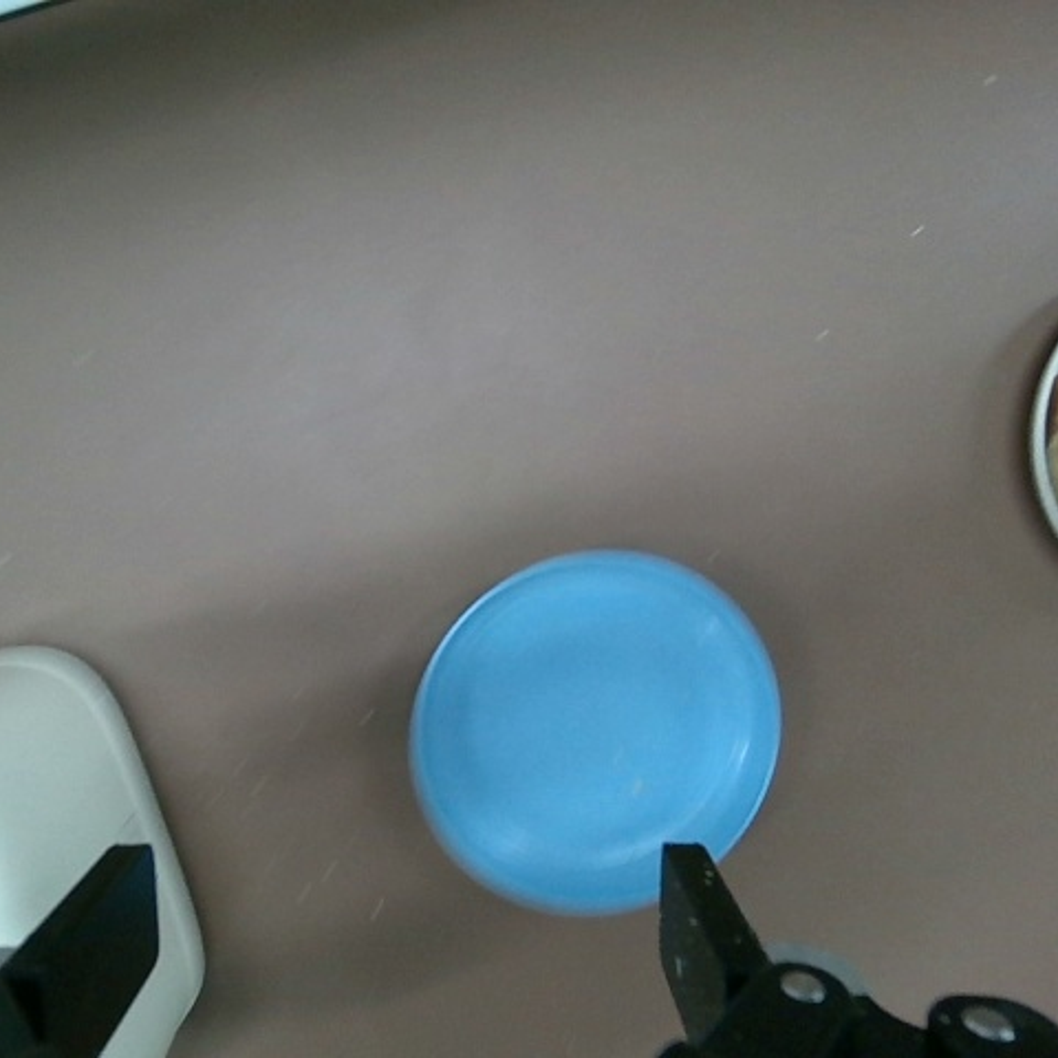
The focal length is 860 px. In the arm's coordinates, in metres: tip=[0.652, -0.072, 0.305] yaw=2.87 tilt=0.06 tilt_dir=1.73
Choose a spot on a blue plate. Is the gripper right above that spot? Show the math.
Blue plate: pixel (598, 721)
Spot straight below the gripper: (432, 571)
Gap right in the picture ≈ 0.089 m
Gap up in the picture ≈ -0.086 m
Picture right, in the arm's axes = (cos(yaw), sin(yaw)) = (cos(2.87), sin(2.87)) = (-0.963, 0.268)
Picture up, in the arm's axes = (-sin(yaw), cos(yaw)) = (-0.268, -0.963)
Move = gap right × picture right + gap up × picture up = 0.089 × (-0.963, 0.268) + (-0.086) × (-0.268, -0.963) = (-0.063, 0.107) m
Goal = tip + move = (0.652, -0.072) + (-0.063, 0.107) = (0.589, 0.035) m
Length of the move = √((-0.063)² + 0.107²) = 0.124 m
Lined up (within 0.02 m)? 0.124 ≥ 0.02, so no
